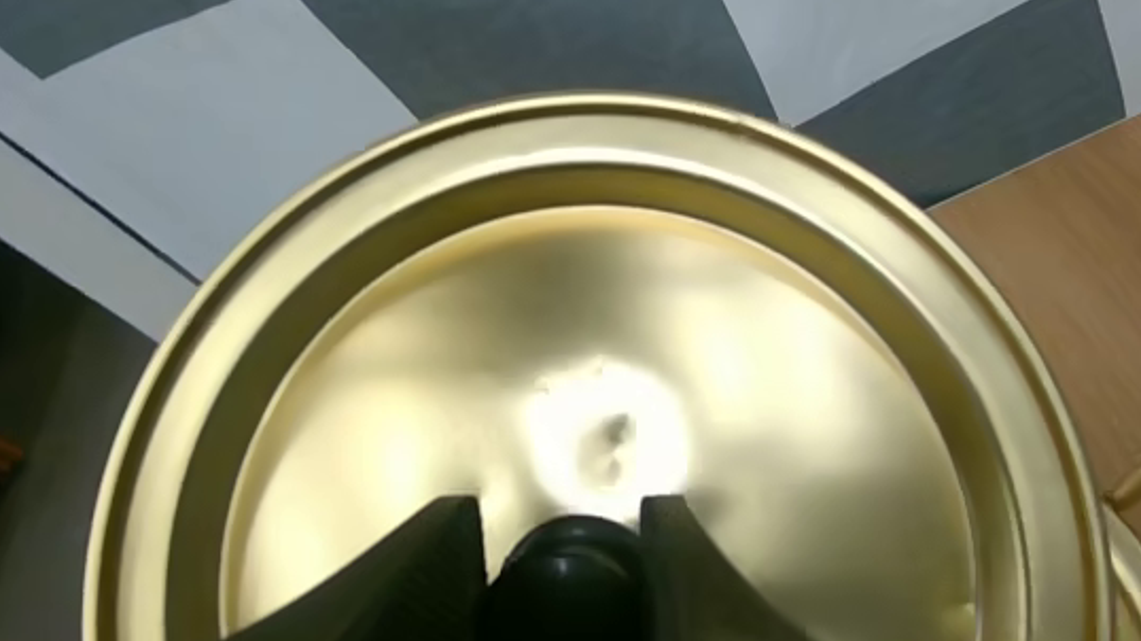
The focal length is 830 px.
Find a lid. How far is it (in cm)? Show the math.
Location: (558, 304)
Edge pixels: (152, 365), (1090, 487)
Apparent size = sqrt((1090 - 152)**2 + (487 - 365)**2) = 946 px
True size ~ 16.6 cm
Depth = focal length * true size / apparent size = 830 * 16.6 / 946 = 14.6 cm
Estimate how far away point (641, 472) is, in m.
0.15
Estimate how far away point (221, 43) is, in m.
0.36
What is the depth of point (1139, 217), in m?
0.37
